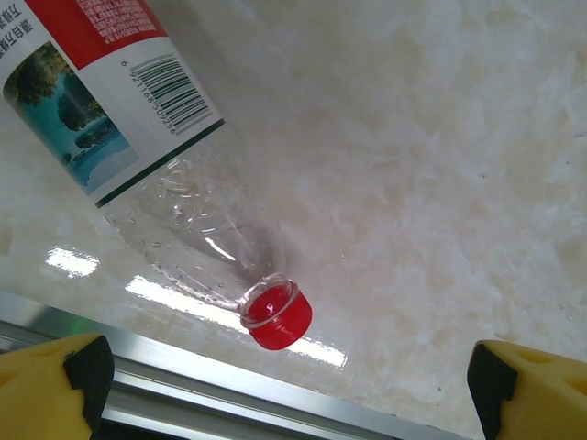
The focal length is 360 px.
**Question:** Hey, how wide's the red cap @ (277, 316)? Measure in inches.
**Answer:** About 1.2 inches.

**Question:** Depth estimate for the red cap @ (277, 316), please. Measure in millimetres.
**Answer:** About 164 millimetres.

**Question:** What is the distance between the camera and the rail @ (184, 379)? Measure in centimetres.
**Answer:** About 21.0 centimetres.

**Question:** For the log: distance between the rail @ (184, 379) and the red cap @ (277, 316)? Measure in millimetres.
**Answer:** About 87 millimetres.

